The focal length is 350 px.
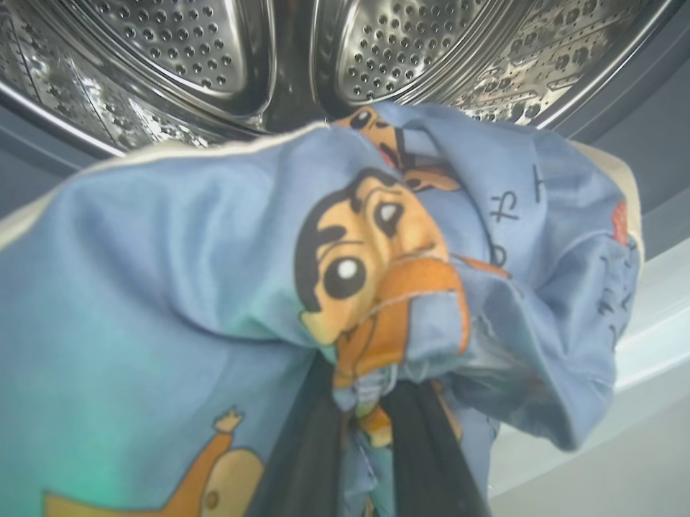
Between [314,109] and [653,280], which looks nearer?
[653,280]

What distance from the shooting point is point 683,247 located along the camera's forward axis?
0.398ft

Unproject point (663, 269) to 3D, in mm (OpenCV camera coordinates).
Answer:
(127, 5, 129)

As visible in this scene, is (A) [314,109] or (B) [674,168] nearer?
(B) [674,168]

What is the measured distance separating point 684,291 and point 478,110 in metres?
0.268

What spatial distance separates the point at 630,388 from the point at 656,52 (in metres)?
0.158

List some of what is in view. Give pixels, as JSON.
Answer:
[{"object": "light-blue garment", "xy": [204, 273]}, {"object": "perforated drum", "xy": [204, 43]}]

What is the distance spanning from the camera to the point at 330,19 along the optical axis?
339 mm

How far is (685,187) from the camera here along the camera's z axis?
0.341 ft

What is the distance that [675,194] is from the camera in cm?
10.6

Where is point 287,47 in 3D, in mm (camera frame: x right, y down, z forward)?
(-59, -219, 361)

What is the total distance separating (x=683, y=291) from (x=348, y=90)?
0.359m

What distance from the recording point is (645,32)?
137 mm

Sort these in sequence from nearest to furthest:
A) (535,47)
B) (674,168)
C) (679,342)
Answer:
(674,168), (679,342), (535,47)

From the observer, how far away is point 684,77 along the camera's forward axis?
11.4 cm

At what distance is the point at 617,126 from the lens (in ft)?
0.434

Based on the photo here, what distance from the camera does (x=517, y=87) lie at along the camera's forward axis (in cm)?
33.3

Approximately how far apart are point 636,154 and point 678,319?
88 mm
